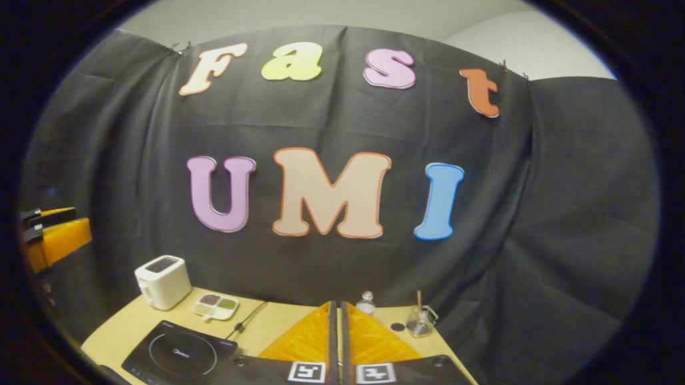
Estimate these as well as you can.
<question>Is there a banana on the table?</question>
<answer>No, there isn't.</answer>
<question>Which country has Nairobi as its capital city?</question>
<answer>Nairobi is the capital city of Kenya.</answer>
<question>Can you estimate how far the small bottle located at x=366, y=301 is from the surface at x=309, y=80 in m?</question>
<answer>0.851 m</answer>
<question>Estimate how far from the lens the spot located at x=419, y=299 is. Give it in m.</question>
<answer>0.632 m</answer>
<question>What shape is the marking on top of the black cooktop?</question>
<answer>A circle.</answer>
<question>I'm trying to figure out if the surface at x=309, y=80 or the small bottle located at x=366, y=301 is closer to the camera. Which?</question>
<answer>The small bottle located at x=366, y=301</answer>
<question>Quick one: depth of the surface at x=189, y=183 in m?</question>
<answer>0.647 m</answer>
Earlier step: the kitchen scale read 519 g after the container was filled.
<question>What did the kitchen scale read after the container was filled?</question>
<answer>519 g</answer>
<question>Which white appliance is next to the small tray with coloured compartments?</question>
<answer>A white toaster-like appliance is next to the compartment tray.</answer>
